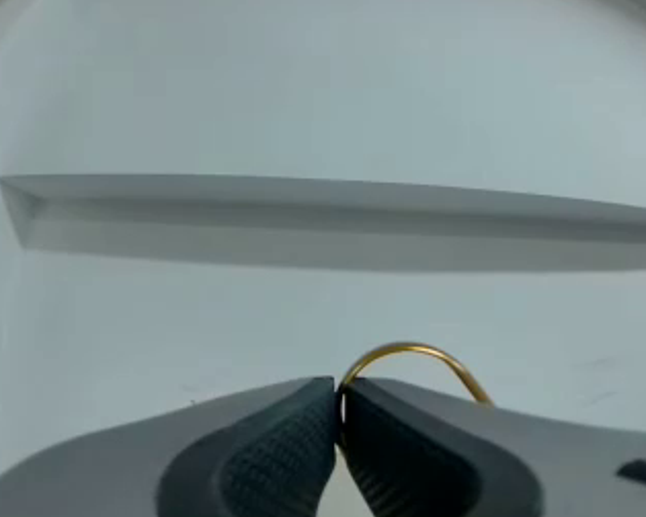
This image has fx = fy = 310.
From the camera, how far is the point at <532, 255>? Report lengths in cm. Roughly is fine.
74
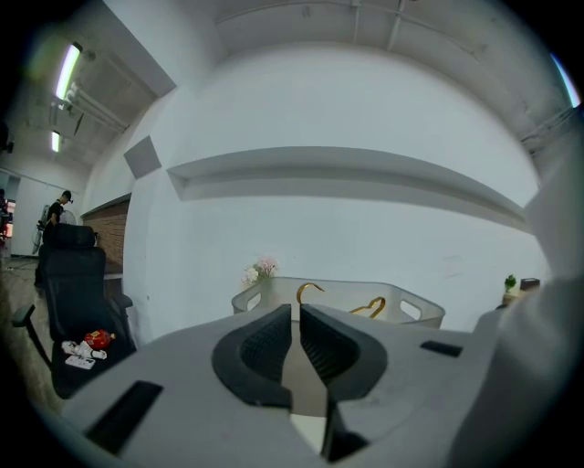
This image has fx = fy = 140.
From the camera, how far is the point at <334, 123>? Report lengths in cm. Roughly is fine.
48
